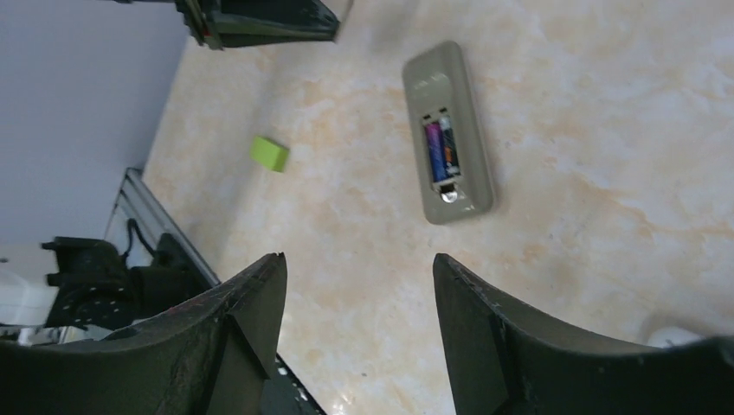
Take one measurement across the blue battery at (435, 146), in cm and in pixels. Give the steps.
Real span ≈ 4.3 cm
Edges: (431, 122), (441, 179)
Span in pixels = √((441 − 431)² + (179 − 122)²) = 58 px
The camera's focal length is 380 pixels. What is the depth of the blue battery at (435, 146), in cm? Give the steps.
Distance from the camera = focal length × real span / span in pixels = 380 × 4.3 / 58 = 28.2 cm
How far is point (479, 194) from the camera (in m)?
0.243
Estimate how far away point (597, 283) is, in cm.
21.2
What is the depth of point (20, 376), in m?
0.039
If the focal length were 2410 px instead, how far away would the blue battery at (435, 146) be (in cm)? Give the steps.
Distance from the camera = focal length × real span / span in pixels = 2410 × 4.3 / 58 = 178.7 cm
